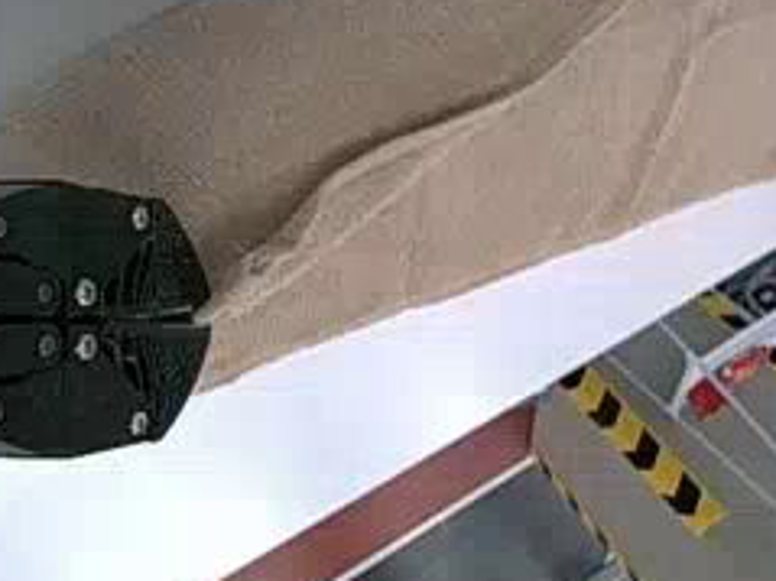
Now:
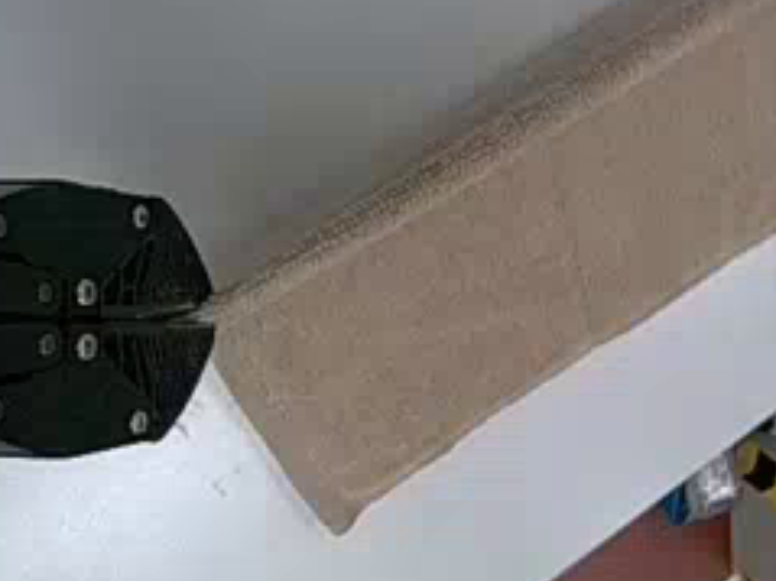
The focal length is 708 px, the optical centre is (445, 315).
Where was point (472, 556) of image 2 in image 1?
[273, 486]
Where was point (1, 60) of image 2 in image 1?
out of view
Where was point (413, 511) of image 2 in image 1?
[216, 449]
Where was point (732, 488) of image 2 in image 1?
hidden
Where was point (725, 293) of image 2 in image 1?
[551, 266]
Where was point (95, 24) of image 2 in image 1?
out of view
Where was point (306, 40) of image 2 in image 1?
out of view
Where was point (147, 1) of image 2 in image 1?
out of view
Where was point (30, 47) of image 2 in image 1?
out of view
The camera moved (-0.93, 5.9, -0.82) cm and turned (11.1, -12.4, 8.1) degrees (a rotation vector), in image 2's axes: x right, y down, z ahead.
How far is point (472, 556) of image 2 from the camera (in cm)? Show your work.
Match in image 1: (273, 486)
Lens distortion: small
Without the rotation = (273, 486) rotated by (-11.1, 12.4, -8.1) degrees = (460, 647)
Parallax in y = 647 - 556 = 91 px
Pixels from centre = 647 - 315 = 332 px
Depth = (focal length * move down - pixels from centre * move ahead) / parallax = (708 * 5.9 - 332 * (-0.82)) / 91 = (4177.2 - (-272.24)) / 91 = 4449.44 / 91 = 48.9 cm
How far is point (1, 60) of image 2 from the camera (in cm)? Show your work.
Match in image 1: out of view, so can't triangulate
Depth: about 22.9 cm
